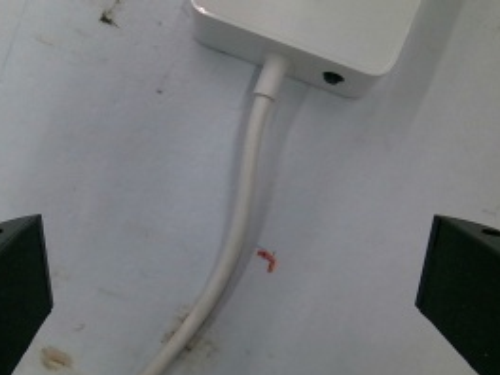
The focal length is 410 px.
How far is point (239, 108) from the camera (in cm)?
18.9
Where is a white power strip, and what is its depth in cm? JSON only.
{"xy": [339, 36], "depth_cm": 15.8}
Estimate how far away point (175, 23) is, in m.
0.19
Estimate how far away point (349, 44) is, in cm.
15.8
